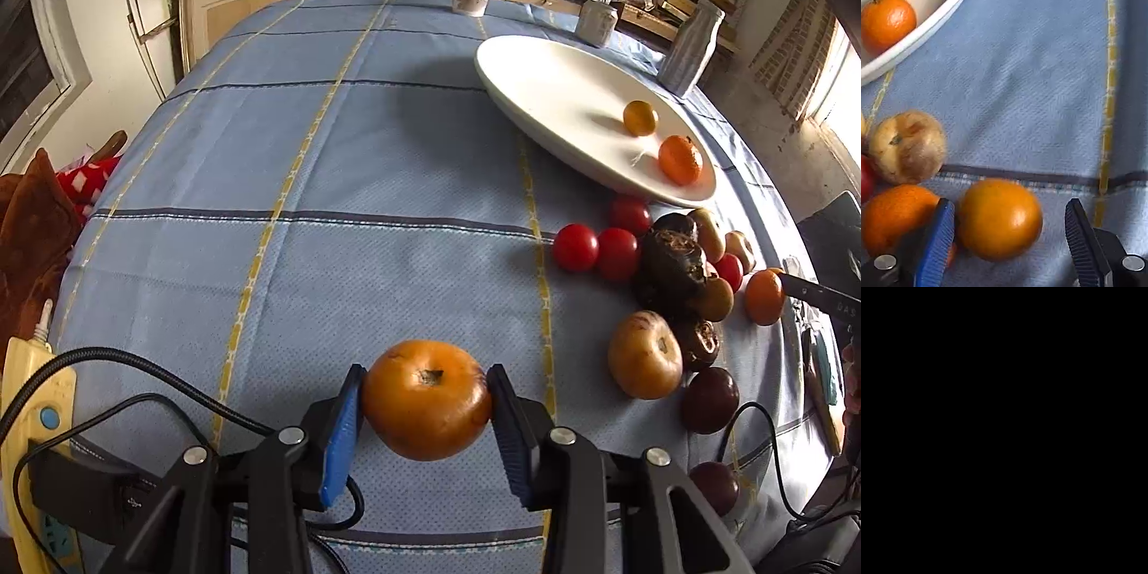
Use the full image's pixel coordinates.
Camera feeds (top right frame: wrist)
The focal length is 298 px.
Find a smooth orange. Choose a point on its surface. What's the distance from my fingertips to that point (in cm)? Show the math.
Where the fingertips would meet: pixel (1014, 213), depth ≈ 12.9 cm
Smooth orange: pixel (1000, 218), depth ≈ 11.0 cm
Ahead = object depth − fingertip depth = 11.0 − 12.9 = -1.9 cm
Right of the fingertips ≈ -0.6 cm
Down from the fingertips ≈ -0.3 cm
Distance = √(ahead² + right² + down²) = √((-1.9)² + (-0.6)² + (-0.3)²) = 2.0 cm
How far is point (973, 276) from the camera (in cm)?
13.6
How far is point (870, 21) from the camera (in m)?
0.17
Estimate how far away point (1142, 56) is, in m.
0.17
